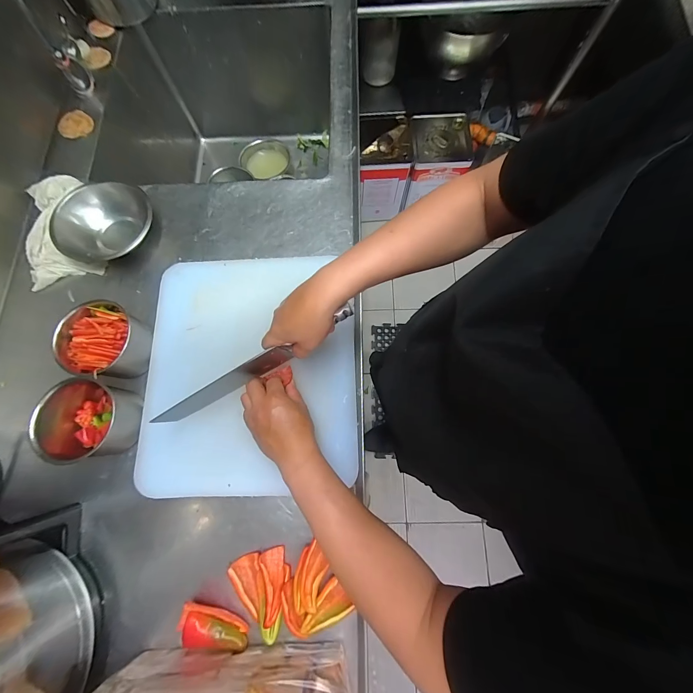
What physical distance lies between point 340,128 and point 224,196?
287mm

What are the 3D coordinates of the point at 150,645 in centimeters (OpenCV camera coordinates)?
(-28.3, 43.1, 43.7)

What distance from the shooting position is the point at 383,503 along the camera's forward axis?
1.23 meters

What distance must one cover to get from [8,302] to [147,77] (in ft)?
2.43

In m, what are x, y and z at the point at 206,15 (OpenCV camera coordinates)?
(-0.348, -0.821, 0.752)

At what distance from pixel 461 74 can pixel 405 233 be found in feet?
4.25

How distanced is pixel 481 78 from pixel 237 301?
154.1cm

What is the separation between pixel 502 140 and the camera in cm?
118.1

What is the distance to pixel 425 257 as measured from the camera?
1.210ft

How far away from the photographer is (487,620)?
0.23 metres

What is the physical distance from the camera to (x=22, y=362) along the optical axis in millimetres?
548

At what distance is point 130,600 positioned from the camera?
455 millimetres

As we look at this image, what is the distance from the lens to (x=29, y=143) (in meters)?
0.62

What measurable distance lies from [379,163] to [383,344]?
732 millimetres

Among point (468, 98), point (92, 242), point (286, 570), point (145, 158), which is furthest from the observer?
point (468, 98)

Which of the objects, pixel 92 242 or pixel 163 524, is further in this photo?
pixel 92 242

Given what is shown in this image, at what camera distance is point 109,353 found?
46.9 cm

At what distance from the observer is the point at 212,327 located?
52.3 centimetres

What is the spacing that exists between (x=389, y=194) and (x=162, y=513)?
1.36 m

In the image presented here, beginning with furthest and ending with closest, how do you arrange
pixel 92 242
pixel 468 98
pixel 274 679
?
1. pixel 468 98
2. pixel 92 242
3. pixel 274 679

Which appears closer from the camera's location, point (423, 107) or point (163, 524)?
point (163, 524)

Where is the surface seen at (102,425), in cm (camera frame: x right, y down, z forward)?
(-39.6, 12.8, 49.2)

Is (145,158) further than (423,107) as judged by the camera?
No
